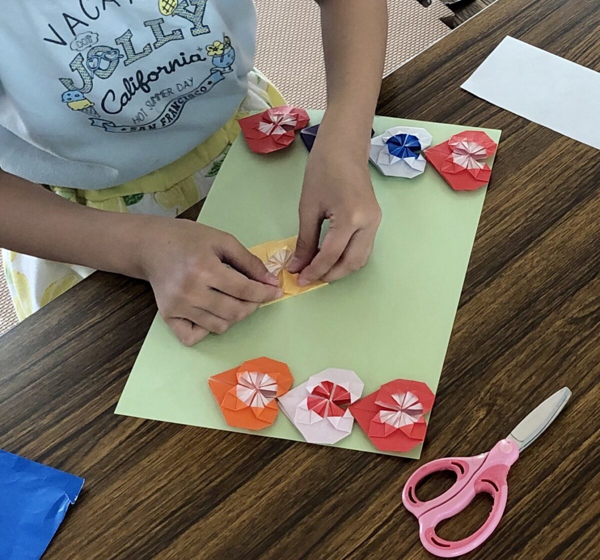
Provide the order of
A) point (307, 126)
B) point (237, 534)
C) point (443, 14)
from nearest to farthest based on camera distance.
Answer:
point (237, 534), point (307, 126), point (443, 14)

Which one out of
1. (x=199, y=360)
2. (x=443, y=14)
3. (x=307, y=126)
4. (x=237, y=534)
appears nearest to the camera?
(x=237, y=534)

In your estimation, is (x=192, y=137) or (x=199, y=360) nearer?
(x=199, y=360)

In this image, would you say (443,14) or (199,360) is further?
(443,14)

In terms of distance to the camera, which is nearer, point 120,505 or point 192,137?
point 120,505

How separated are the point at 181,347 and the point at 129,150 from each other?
0.86 feet

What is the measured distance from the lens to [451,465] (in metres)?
0.46

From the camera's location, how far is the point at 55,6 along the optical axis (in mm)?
602

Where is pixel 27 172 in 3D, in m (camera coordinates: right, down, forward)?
(-0.28, -0.11, 0.71)

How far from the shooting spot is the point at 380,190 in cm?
62

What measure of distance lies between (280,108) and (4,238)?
287mm

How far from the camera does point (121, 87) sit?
663mm

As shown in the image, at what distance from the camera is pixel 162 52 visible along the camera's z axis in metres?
0.66

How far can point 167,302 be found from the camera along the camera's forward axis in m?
0.55

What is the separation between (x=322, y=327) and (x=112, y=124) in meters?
0.32

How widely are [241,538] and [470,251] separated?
0.93 feet

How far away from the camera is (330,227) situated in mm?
590

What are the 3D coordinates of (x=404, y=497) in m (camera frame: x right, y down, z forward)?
(0.07, 0.14, 0.45)

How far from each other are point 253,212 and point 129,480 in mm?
256

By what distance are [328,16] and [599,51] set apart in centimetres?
26

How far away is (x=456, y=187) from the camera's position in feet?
1.97

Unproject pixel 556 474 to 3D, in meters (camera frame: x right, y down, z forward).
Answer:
(0.17, 0.13, 0.45)

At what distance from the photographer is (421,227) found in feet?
1.94
